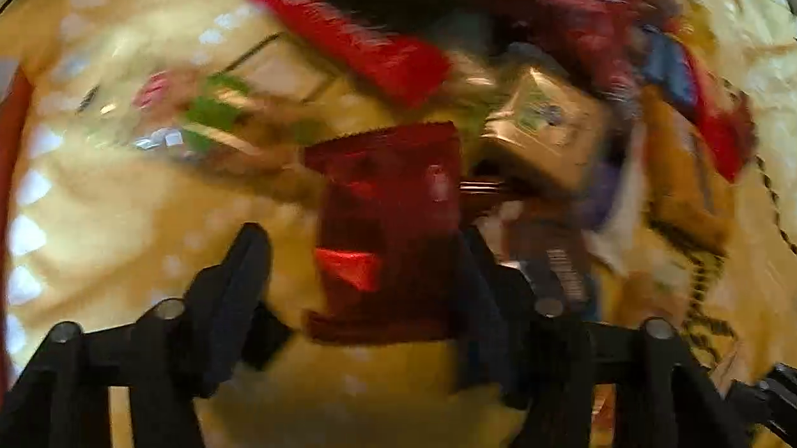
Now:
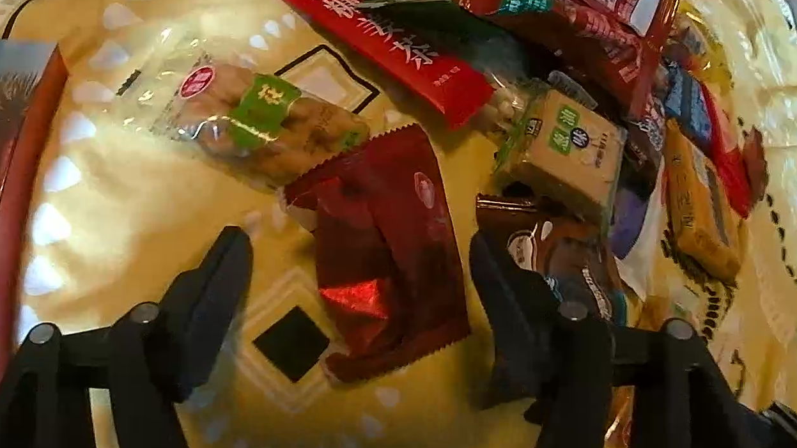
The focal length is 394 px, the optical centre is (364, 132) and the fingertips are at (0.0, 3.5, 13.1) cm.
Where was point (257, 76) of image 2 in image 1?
[210, 75]
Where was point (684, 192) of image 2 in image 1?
[666, 161]
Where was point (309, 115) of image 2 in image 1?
[263, 108]
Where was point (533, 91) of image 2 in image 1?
[498, 65]
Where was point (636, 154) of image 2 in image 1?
[612, 126]
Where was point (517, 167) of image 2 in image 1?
[484, 147]
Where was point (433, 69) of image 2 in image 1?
[386, 50]
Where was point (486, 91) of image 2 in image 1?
[442, 68]
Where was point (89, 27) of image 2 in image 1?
[48, 39]
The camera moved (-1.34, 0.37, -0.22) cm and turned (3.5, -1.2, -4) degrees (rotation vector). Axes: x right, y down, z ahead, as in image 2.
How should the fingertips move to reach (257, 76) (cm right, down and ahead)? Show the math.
In image 1: (210, 75)
Lens distortion: too large to triangulate
Depth ≈ 14.0 cm
Right of the camera = (x - centre x) · depth / focal length = (257 - 364) · 14.0 / 394 = -3.8 cm
Down from the camera = (y - centre y) · depth / focal length = (76 - 132) · 14.0 / 394 = -2.0 cm
From the fingertips = (right, down, depth) - fingertips = (-3.8, -2.0, 14.0) - (0.0, 3.5, 13.1) = (-3.8, -5.5, 0.9) cm
If I closed now, would that point be between the fingertips? no
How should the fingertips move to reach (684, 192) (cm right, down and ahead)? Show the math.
In image 1: (666, 161)
Lens distortion: too large to triangulate
Depth ≈ 16.6 cm
Right of the camera ≈ 18.2 cm
Down from the camera ≈ 3.4 cm
From the fingertips = (right, down, depth) - fingertips = (18.2, 3.4, 16.6) - (0.0, 3.5, 13.1) = (18.2, -0.1, 3.5) cm
If I closed now, would that point be between the fingertips? no
